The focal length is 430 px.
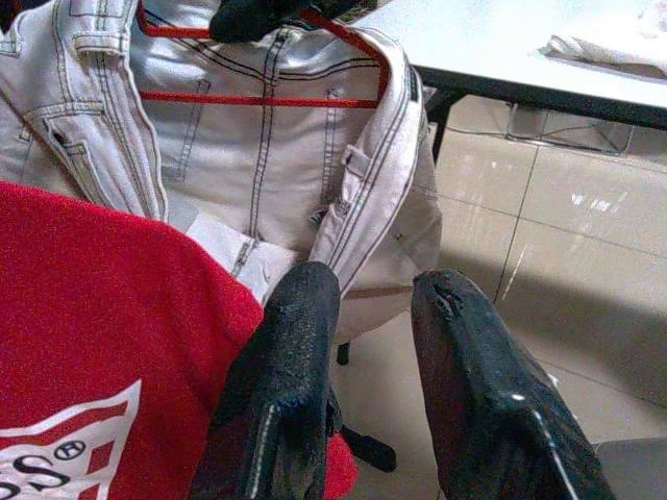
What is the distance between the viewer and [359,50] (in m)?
0.314

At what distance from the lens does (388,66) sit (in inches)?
12.20

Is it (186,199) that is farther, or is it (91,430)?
(186,199)

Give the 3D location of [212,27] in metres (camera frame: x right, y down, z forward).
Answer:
(-0.086, -0.151, 0.288)

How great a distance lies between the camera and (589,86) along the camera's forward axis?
1.424ft

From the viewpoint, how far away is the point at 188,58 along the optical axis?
30.5 cm

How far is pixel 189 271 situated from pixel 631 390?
43.29 inches

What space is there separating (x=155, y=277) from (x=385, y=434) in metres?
0.808

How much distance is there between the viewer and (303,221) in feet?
1.319

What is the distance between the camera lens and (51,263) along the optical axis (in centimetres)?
15.3

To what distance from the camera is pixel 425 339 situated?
0.084 metres

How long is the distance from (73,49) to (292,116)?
151 millimetres

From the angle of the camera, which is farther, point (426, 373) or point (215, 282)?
point (215, 282)

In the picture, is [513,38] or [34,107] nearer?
[34,107]

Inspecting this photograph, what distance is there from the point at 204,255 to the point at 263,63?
20.1cm

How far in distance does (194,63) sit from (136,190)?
0.338 feet

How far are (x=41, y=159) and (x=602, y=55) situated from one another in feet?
1.814

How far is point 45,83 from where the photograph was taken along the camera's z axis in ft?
0.866

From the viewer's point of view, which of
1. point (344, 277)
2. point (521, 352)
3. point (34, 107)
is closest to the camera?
point (521, 352)

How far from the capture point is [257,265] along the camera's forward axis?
0.411 m

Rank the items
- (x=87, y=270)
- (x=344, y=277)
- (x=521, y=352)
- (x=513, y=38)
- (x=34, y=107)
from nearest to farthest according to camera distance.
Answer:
(x=521, y=352), (x=87, y=270), (x=34, y=107), (x=344, y=277), (x=513, y=38)

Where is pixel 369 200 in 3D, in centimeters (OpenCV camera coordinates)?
(2.5, -3.9, 33.5)

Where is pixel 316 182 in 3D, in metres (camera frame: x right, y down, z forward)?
(-0.019, -0.060, 0.379)
